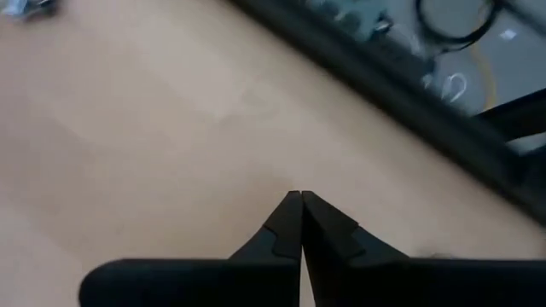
camera depth of the spot at (21, 95) (m): 0.143
lens-to-spot at (63, 250) distance (m): 0.133
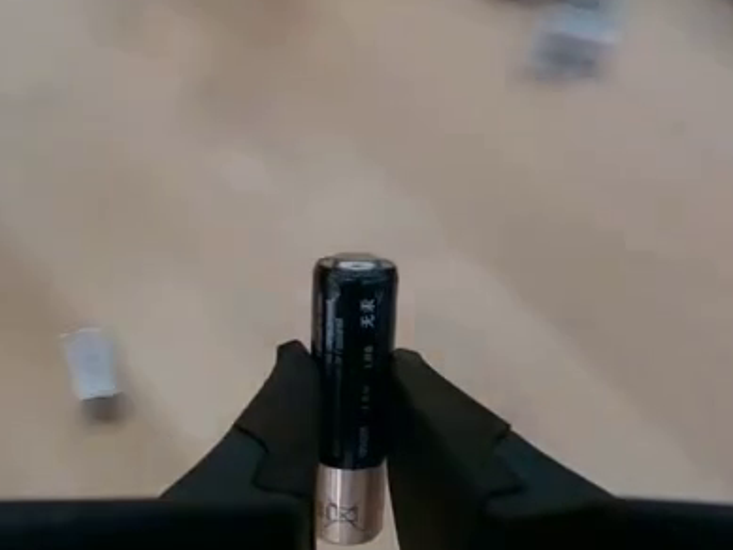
camera depth of the spot at (722, 545) (m): 0.039
lens-to-spot at (624, 112) distance (m): 0.264
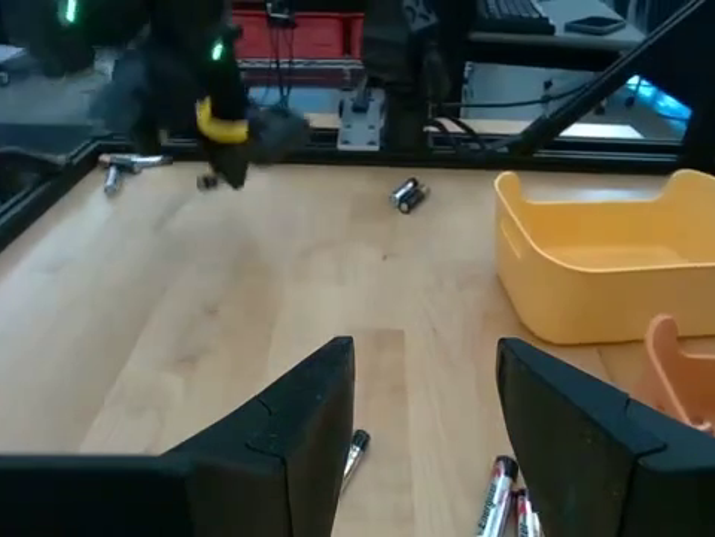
camera depth of the spot at (180, 345) (m): 0.349
lens-to-spot at (663, 291) distance (m): 0.306
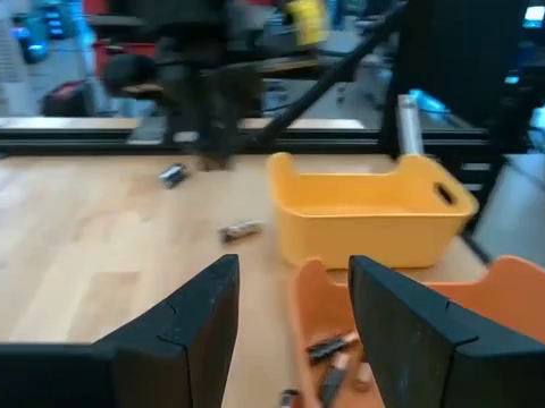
camera depth of the spot at (240, 51) (m): 0.281
lens-to-spot at (7, 93) distance (m): 2.815
